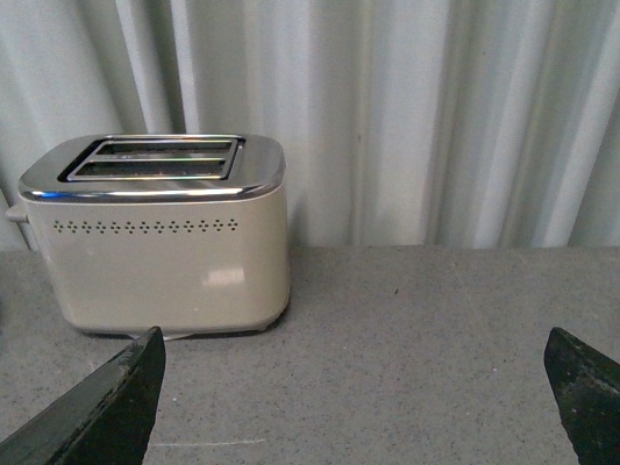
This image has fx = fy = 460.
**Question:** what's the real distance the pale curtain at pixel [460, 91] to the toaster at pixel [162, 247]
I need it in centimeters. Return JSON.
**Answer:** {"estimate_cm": 42.4}

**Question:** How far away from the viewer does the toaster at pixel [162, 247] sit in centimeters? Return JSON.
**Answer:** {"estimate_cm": 43.3}

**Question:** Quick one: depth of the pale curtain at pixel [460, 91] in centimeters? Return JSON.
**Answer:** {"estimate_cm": 60.4}

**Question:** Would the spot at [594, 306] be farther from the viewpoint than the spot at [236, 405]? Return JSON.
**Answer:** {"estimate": true}

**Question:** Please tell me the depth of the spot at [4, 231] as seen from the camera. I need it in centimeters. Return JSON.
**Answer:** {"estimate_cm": 65.4}

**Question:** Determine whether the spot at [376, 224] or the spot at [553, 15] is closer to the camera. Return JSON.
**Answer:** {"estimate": "spot at [553, 15]"}

